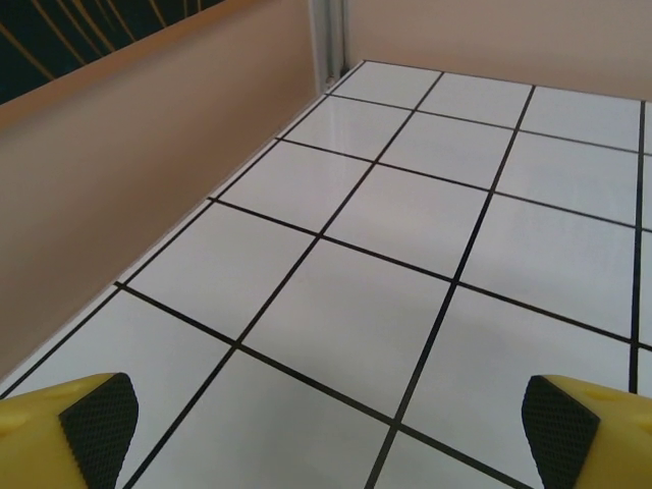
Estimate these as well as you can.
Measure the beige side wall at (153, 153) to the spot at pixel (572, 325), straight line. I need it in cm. Roughly 31.9cm
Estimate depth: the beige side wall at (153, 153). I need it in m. Roughly 0.323m
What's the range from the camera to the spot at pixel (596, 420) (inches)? Roughly 2.8in
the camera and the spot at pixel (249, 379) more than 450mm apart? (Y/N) N
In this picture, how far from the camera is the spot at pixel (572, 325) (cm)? Roughly 23.1cm
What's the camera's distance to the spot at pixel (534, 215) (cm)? Roughly 29.7cm
